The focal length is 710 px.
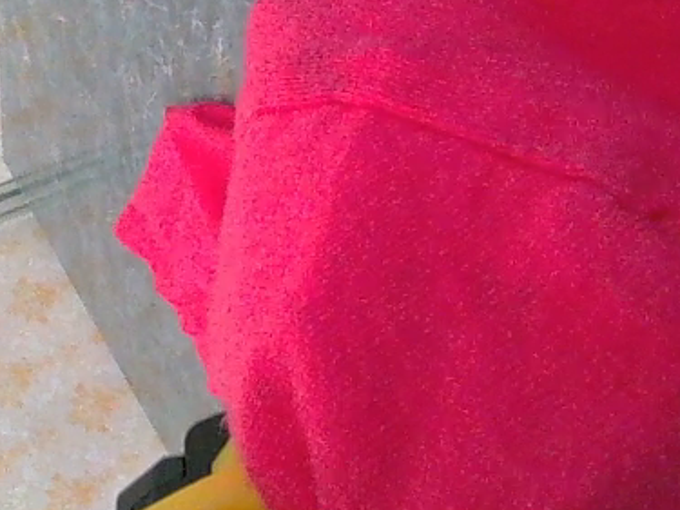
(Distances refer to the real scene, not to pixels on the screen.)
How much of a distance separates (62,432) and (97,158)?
0.387 m

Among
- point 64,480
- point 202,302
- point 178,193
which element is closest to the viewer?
point 178,193

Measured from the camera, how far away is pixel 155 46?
14.19 inches

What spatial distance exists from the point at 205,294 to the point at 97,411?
1.409 feet

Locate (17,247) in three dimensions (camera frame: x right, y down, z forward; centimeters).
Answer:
(-37.6, -0.9, 83.4)

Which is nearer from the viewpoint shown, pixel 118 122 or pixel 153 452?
pixel 118 122

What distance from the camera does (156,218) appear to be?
0.450m

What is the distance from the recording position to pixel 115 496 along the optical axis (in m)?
0.775

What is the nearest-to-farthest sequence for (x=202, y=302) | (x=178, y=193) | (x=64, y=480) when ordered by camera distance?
(x=178, y=193)
(x=202, y=302)
(x=64, y=480)

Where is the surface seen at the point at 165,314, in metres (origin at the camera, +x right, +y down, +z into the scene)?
(-0.131, 0.044, 0.544)

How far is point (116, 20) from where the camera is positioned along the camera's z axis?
0.384 meters

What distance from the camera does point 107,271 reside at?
62.7 cm

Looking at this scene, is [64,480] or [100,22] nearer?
[100,22]

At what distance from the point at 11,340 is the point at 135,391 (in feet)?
0.552

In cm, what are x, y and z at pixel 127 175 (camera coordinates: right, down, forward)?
(-14.3, -5.4, 47.8)

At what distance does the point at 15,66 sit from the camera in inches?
23.06

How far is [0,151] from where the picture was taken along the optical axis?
2.489ft

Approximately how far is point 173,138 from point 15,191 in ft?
1.794

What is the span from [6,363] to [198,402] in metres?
0.327

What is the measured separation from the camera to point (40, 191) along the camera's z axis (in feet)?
2.305

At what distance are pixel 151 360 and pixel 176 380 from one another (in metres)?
0.049

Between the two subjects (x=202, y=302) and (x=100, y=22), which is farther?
(x=202, y=302)

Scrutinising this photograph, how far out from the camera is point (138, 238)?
0.487 meters
